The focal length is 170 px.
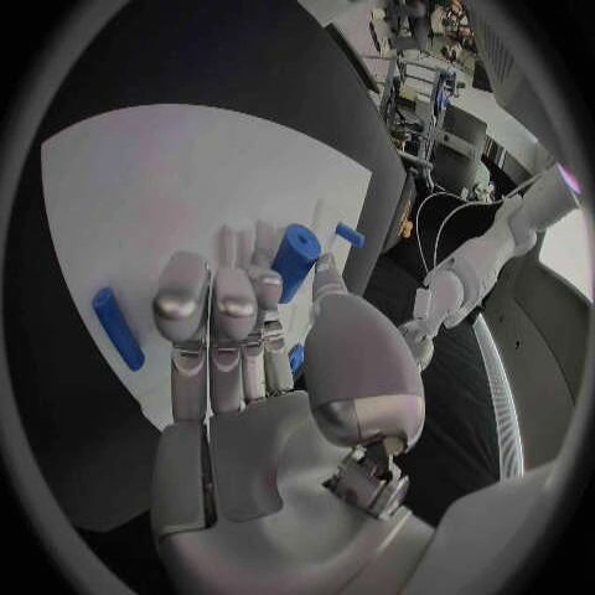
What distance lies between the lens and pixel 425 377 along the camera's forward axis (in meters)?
1.135

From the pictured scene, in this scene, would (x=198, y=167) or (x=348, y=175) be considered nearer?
(x=198, y=167)

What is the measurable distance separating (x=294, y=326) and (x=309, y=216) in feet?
0.507

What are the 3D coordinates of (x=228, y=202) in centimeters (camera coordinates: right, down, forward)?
(-4.6, -5.4, 10.6)

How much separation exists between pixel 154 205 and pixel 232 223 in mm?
57

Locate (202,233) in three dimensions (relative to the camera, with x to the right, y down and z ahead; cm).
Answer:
(-6.2, -3.5, 10.2)

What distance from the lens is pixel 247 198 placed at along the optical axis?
0.380 ft

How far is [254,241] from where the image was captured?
0.140m

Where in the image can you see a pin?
(118, 327)

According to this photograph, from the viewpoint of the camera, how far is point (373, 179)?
0.915 feet

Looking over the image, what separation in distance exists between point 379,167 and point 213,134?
1.091ft

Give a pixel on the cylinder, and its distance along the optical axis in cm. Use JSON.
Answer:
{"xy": [294, 260], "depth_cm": 13.4}

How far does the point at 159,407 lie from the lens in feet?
0.422

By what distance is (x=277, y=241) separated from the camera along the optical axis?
0.158m

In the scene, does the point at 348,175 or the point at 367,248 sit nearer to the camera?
the point at 348,175

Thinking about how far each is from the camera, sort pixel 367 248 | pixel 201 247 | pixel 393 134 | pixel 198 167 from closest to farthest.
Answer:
1. pixel 198 167
2. pixel 201 247
3. pixel 367 248
4. pixel 393 134

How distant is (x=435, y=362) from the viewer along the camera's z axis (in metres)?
1.281

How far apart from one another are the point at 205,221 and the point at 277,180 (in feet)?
0.215

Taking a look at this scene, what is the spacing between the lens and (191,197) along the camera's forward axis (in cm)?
8.5
